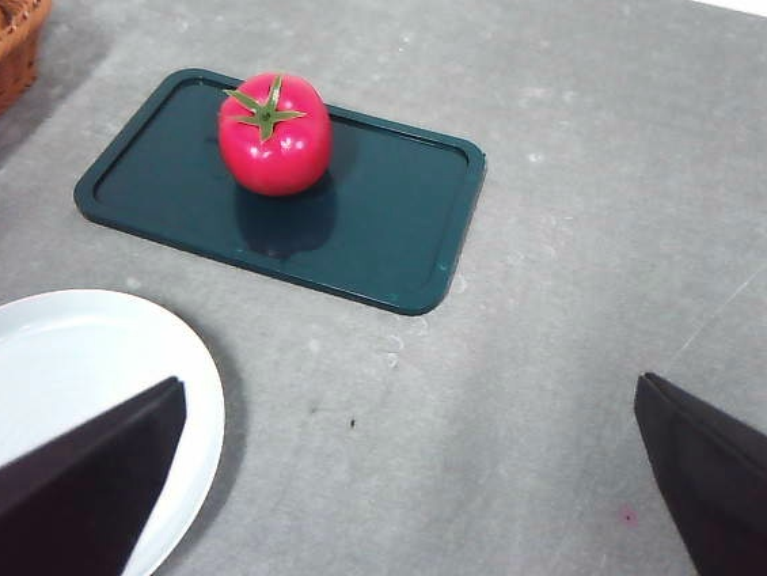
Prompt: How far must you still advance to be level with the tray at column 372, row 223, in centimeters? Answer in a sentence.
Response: The along-axis distance from the fingertips to the tray at column 372, row 223 works out to 31 cm.

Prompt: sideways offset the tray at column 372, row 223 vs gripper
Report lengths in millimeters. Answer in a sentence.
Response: The side offset from the fingertips to the tray at column 372, row 223 works out to 27 mm to the left.

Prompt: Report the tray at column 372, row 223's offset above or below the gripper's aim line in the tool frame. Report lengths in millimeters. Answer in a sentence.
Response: The up/down offset of the tray at column 372, row 223 from the tool axis, in the end effector's frame, is 70 mm down.

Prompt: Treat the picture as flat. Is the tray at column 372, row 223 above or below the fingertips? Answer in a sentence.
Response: In the picture, the tray at column 372, row 223 is above the fingertips.

